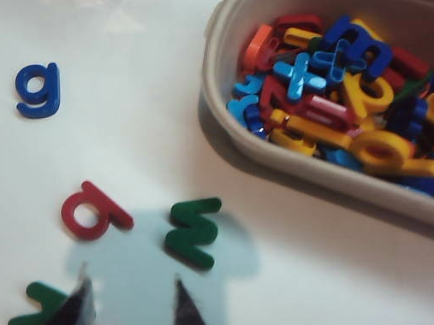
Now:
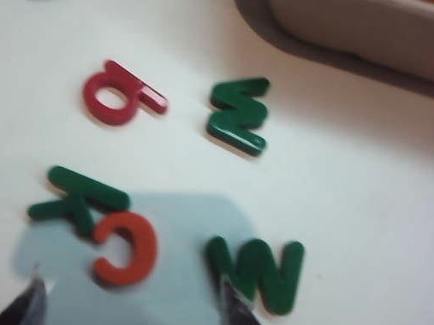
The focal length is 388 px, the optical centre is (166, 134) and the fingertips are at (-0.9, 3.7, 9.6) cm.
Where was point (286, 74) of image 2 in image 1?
[237, 190]
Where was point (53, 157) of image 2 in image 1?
[33, 272]
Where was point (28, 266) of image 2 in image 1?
out of view
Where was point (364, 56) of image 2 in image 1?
[303, 178]
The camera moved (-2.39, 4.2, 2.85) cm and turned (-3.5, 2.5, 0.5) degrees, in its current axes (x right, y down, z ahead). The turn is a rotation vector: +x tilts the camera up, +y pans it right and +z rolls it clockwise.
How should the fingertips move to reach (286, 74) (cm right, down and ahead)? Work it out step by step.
In image 1: (237, 190)
Lens distortion: small
With the camera's turn undone = (237, 190) rotated by (3.5, -2.5, -0.5) degrees = (220, 165)
Parallax in y = 165 − 74 = 91 px
Pixels from centre = 165 − 134 = 31 px
Depth = (focal length × move down − pixels from centre × move ahead) / parallax = (388 × 4.2 − 31 × 2.85) / 91 = (1629.6 − 88.35) / 91 = 1541.25 / 91 = 16.9 cm
Right of the camera = (x − centre x) × depth / focal length = (286 − 166) × 16.9 / 388 = 5.2 cm
Down from the camera = (y − centre y) × depth / focal length = (74 − 134) × 16.9 / 388 = -2.6 cm
From the fingertips = (right, down, depth) − fingertips = (5.2, -2.6, 16.9) − (-0.9, 3.7, 9.6) = (6.1, -6.3, 7.3) cm
Between the fingers? no
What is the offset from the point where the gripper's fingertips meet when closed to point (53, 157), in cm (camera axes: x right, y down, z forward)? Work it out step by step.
In image 1: (33, 272)
Lens distortion: small
With the camera's turn undone = (33, 272) rotated by (3.5, -2.5, -0.5) degrees = (18, 249)
Parallax in y = 249 − 157 = 92 px
Pixels from centre = 249 − 134 = 115 px
Depth = (focal length × move down − pixels from centre × move ahead) / parallax = (388 × 4.2 − 115 × 2.85) / 92 = (1629.6 − 327.75) / 92 = 1301.85 / 92 = 14.2 cm
Right of the camera = (x − centre x) × depth / focal length = (53 − 166) × 14.2 / 388 = -4.1 cm
Down from the camera = (y − centre y) × depth / focal length = (157 − 134) × 14.2 / 388 = 0.8 cm
From the fingertips = (right, down, depth) − fingertips = (-4.1, 0.8, 14.2) − (-0.9, 3.7, 9.6) = (-3.2, -2.9, 4.6) cm
Between the fingers? no
